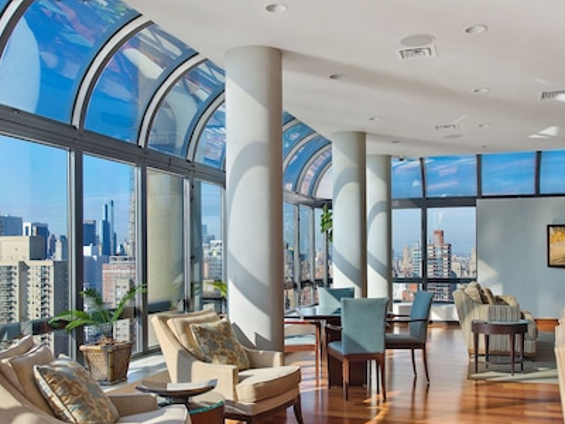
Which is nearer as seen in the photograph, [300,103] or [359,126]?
[300,103]

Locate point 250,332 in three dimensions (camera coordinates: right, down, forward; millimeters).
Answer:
(-277, 1060, 5172)

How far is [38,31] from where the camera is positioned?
198 inches

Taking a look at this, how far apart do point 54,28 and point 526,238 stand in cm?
961

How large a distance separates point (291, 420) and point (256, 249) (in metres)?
1.49

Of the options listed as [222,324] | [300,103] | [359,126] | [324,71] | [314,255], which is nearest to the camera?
[222,324]

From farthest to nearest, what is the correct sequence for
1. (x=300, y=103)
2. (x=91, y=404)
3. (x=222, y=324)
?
(x=300, y=103) > (x=222, y=324) > (x=91, y=404)

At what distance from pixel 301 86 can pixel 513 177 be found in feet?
23.8

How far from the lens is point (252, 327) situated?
5159 millimetres

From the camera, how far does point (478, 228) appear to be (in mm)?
11949

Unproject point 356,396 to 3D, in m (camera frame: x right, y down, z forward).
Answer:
(0.74, 1.83, 5.79)

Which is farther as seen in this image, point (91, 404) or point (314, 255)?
point (314, 255)

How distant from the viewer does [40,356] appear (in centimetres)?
336

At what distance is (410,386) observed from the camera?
6.21 meters

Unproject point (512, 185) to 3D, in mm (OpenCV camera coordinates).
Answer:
(4697, -530, 12122)

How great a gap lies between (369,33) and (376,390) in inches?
136

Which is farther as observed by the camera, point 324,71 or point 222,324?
point 324,71

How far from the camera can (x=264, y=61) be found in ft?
17.0

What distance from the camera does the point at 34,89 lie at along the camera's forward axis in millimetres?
5108

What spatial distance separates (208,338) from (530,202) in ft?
29.6

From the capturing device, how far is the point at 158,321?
4.73m

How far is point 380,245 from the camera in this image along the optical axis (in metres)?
10.2

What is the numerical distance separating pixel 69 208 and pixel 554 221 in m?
9.49
